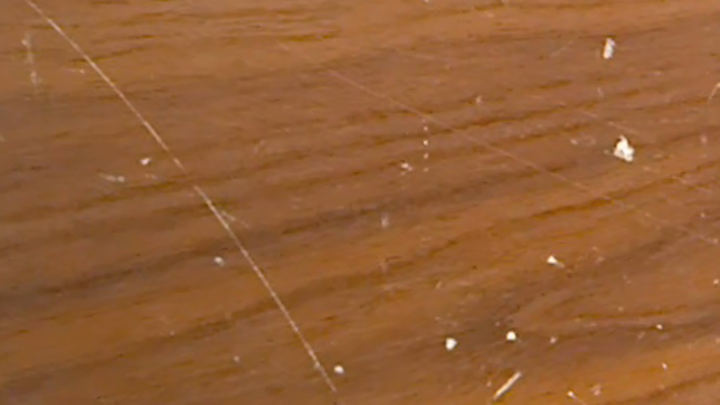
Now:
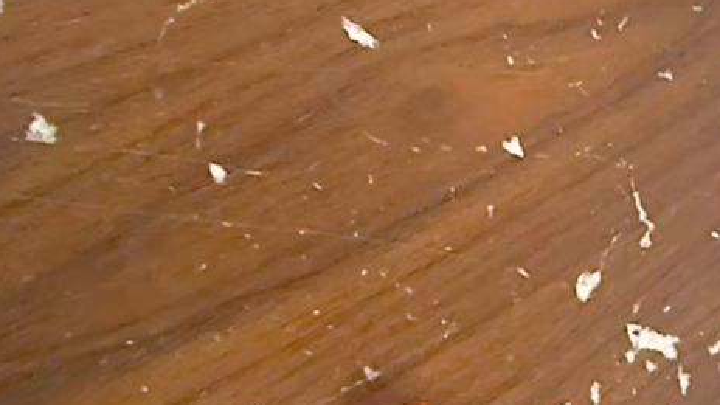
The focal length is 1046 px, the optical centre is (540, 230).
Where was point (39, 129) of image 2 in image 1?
[623, 148]
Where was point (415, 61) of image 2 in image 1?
out of view
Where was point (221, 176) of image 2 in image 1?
out of view
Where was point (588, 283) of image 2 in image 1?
out of view
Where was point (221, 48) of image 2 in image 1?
out of view
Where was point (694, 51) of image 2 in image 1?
out of view
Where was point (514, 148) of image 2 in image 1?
out of view
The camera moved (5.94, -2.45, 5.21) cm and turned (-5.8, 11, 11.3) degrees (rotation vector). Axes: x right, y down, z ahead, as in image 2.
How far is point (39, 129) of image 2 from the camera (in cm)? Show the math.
Same point in image 1: (623, 148)
Lens distortion: small
Without the rotation = (623, 148) rotated by (5.8, -11, -11.3) degrees = (394, 45)
Disparity in x = 394 − 39 = 355 px
Pixels from centre = 394 − 540 = -146 px
Depth = (focal length × move right − pixels from centre × move ahead) ÷ disparity = (1046 × 5.94 − (-146) × 5.21) ÷ 355 = (6213.24 − (-760.66)) ÷ 355 = 6973.9 ÷ 355 = 19.6 cm
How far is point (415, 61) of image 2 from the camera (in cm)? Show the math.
Same point in image 1: out of view, so can't triangulate
Estimated depth ≈ 24.5 cm
